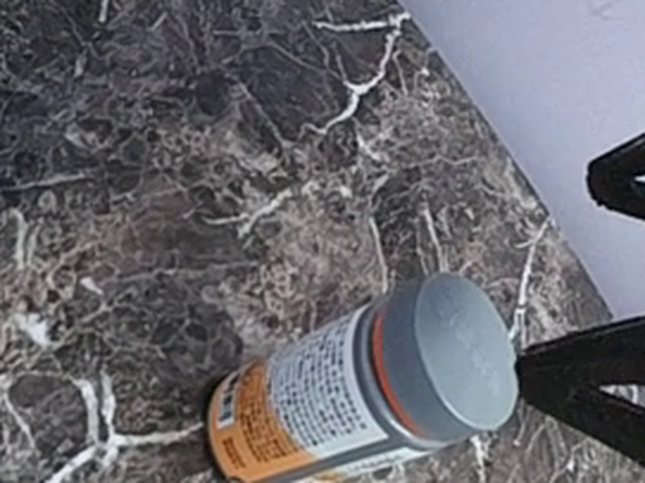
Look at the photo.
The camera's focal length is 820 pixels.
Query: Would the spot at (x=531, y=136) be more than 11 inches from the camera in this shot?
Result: Yes.
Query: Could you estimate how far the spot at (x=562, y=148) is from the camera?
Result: 24.8 inches.
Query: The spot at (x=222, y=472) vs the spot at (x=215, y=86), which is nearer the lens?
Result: The spot at (x=222, y=472).
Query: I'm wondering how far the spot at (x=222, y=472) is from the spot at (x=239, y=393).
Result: 1.4 inches.
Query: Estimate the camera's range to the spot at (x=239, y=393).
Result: 11.4 inches.
